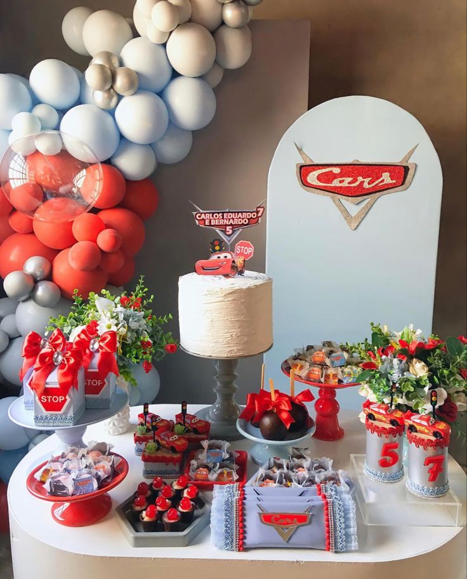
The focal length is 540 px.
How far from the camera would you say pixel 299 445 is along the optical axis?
5.73 ft

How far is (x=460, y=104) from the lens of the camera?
2.72m

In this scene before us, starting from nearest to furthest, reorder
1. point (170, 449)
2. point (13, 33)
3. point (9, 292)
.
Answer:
point (170, 449)
point (9, 292)
point (13, 33)

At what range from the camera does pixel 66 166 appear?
1.95m

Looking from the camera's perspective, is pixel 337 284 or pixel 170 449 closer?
pixel 170 449

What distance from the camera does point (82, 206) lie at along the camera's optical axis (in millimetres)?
2004

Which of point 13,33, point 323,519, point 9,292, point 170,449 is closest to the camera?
point 323,519

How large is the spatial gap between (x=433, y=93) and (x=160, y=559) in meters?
2.49

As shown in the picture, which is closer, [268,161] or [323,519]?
[323,519]

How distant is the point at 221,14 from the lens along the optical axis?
87.7 inches

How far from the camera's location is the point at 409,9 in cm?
266

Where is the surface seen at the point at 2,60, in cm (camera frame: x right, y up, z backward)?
(-113, 111, -261)

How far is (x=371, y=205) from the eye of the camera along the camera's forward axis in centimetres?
230

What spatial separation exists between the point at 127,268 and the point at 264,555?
1.51 m

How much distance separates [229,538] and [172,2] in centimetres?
194

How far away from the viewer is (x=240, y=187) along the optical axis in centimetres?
271

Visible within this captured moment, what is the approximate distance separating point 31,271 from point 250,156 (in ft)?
3.90

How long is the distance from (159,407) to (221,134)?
4.58ft

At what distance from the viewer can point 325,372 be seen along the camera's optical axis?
173 cm

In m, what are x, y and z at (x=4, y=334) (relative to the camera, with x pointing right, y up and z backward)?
(-0.95, -0.19, -2.23)

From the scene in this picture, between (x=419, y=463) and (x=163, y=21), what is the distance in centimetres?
180

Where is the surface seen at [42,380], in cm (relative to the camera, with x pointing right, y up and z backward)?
(-46, -22, -129)
